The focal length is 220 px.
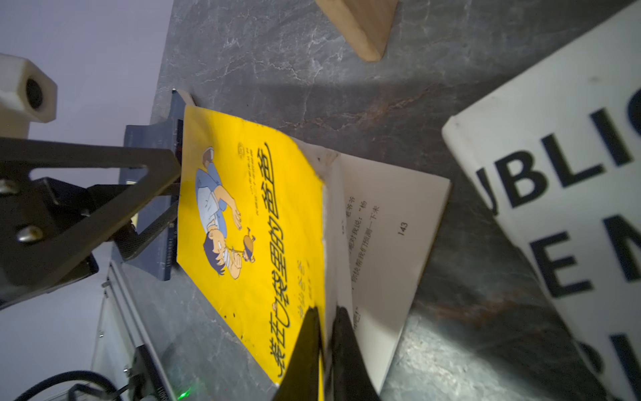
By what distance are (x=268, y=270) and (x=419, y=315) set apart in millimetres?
86

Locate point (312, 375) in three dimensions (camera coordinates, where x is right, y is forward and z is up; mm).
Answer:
(-3, 64, -49)

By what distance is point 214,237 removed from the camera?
0.590 feet

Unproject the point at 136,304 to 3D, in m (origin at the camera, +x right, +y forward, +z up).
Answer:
(-0.304, 0.363, -0.169)

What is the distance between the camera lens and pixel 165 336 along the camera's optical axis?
29.5cm

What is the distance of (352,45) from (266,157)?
0.081 metres

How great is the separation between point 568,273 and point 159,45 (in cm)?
53.0

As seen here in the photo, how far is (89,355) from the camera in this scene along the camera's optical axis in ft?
1.591

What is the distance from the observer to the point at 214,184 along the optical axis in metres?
0.172

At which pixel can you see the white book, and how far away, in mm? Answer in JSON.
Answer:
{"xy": [555, 174], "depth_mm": 65}

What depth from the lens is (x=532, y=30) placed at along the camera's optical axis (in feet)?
0.332

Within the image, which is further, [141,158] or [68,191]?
[68,191]

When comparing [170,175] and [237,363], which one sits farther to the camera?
[237,363]

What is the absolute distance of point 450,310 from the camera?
0.368 feet

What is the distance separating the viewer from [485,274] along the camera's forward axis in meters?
0.105

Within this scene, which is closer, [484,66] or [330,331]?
[330,331]

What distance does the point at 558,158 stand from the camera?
65 mm
